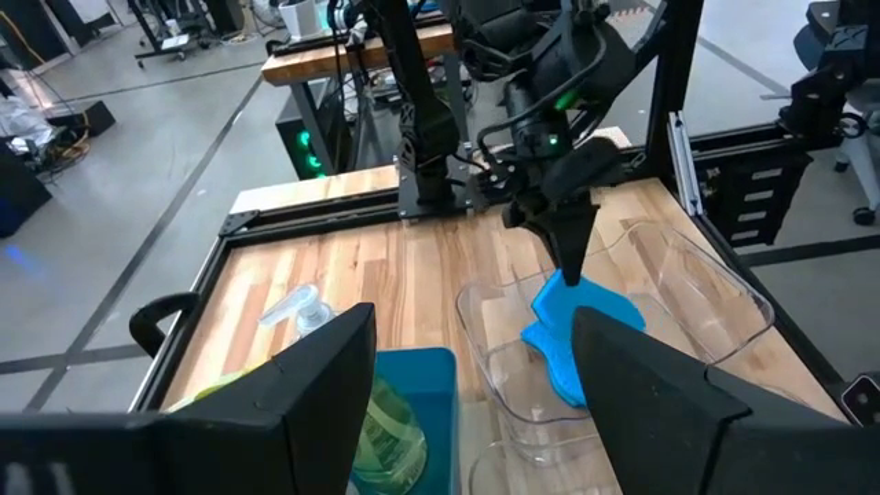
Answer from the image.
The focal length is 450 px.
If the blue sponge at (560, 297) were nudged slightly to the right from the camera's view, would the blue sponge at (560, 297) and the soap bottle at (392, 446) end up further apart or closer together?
Further apart
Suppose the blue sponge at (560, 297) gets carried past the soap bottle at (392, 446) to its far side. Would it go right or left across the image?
Left
